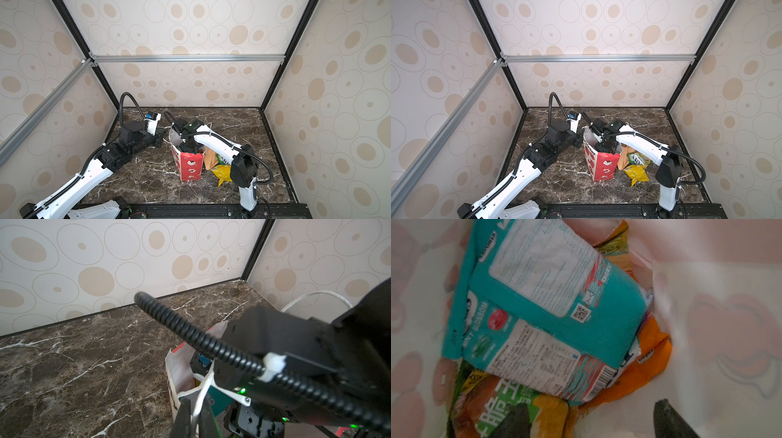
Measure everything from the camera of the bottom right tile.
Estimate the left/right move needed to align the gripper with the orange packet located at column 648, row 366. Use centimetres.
Estimate: 5.0 cm to the right.
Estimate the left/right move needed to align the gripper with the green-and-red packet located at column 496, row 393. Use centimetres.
Estimate: 6.9 cm to the left.
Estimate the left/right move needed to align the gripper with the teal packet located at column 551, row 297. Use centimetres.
Estimate: 2.7 cm to the left.
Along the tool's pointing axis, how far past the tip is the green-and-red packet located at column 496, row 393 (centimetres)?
I'd say 3.3 cm.
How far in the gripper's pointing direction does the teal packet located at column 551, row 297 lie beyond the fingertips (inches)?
Roughly 2.4 in.
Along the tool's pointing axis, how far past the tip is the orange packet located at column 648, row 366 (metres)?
About 0.060 m.
